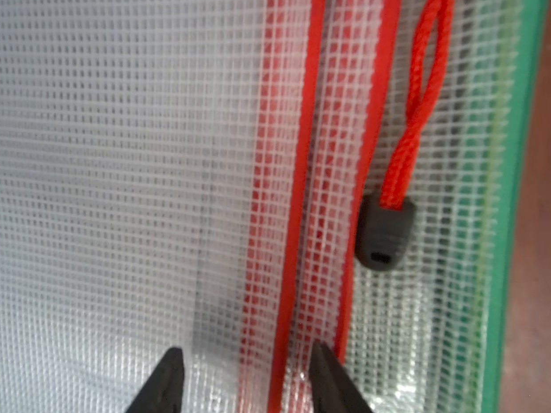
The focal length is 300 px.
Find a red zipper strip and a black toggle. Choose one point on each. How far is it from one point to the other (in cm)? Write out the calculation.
Red zipper strip: at (294, 191), depth ≈ 8.9 cm
Black toggle: at (384, 237), depth ≈ 8.4 cm
Difference in the image plane ≈ 2.8 cm
Depth difference = 8.9 − 8.4 = 0.5 cm
Straight-line distance = √(difference in the image plane² + depth difference²) = √(2.8² + 0.5²) = 2.8 cm
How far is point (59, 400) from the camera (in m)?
0.122
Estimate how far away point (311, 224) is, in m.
0.090
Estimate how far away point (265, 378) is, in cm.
10.0
